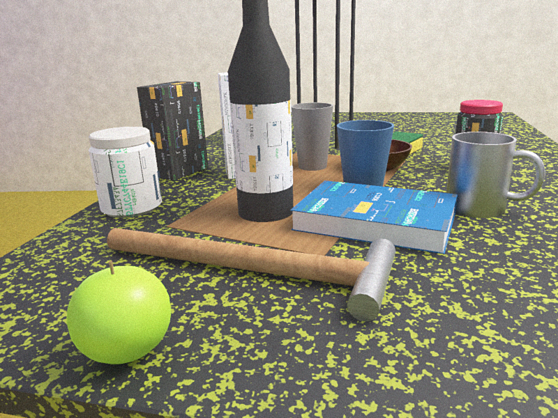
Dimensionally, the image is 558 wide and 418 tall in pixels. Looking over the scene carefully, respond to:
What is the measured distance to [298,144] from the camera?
2.560ft

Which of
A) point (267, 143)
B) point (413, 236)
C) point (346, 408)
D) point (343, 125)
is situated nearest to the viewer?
point (346, 408)

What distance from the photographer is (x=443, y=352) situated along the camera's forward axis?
33.7 centimetres

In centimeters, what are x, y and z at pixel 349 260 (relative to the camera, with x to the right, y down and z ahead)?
(6.6, 4.9, 42.3)

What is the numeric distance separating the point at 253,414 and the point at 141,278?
12.5 cm

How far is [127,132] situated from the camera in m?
0.60

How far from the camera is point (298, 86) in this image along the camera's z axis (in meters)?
0.93

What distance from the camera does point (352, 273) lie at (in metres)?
0.41

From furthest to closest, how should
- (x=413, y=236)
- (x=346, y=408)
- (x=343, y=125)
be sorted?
(x=343, y=125)
(x=413, y=236)
(x=346, y=408)

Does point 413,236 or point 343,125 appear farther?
point 343,125

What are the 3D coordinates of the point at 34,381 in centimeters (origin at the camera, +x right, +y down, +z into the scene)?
(-17.7, 12.5, 32.4)

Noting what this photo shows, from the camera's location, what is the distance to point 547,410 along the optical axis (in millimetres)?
282

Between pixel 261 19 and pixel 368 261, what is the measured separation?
0.30m

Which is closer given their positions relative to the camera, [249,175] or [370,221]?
[370,221]

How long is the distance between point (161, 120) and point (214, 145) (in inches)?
10.87

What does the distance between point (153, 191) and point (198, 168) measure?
19.8cm

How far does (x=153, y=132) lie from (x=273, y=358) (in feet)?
1.72

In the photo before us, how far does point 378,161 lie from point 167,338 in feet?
1.31

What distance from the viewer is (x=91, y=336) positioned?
30.5 centimetres

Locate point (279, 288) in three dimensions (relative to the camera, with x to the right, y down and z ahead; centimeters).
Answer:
(0.0, 7.7, 42.9)

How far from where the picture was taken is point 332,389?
30.6 cm

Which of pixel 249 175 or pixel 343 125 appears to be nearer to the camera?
pixel 249 175

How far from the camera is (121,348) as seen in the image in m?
0.31
